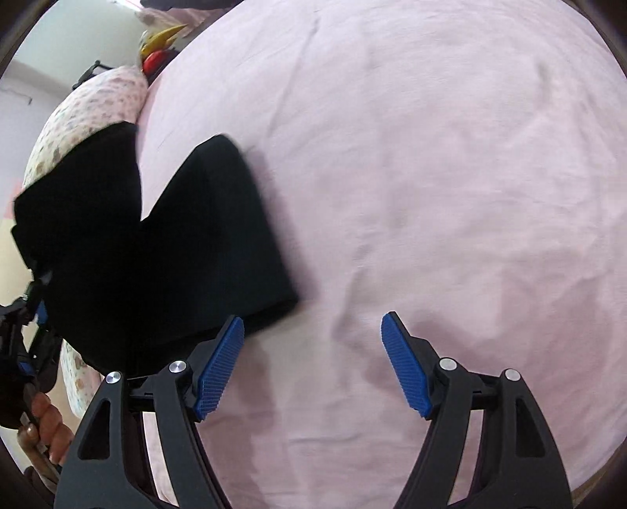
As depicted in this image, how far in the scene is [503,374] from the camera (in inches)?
2.38

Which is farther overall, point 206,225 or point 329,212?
point 206,225

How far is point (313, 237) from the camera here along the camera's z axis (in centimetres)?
18.3

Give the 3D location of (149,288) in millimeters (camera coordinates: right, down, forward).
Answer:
(-200, 42, 243)

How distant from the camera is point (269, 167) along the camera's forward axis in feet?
0.715

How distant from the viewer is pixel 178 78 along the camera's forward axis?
0.459 metres

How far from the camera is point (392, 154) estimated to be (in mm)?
164

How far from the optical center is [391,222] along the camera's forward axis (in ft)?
0.516

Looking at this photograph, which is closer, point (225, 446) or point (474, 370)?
point (474, 370)

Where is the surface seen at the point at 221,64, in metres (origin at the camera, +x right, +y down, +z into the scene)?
(-0.182, -0.379, 0.343)

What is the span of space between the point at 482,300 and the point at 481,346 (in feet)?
0.103

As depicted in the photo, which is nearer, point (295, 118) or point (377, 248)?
point (377, 248)

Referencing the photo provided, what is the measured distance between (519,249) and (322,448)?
0.220 metres

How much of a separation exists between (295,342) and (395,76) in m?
0.252

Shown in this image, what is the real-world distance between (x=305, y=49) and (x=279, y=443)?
1.523 feet

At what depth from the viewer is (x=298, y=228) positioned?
190mm

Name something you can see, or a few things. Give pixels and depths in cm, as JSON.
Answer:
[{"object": "pants", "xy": [164, 250], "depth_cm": 23.9}]

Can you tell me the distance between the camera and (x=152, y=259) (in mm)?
247
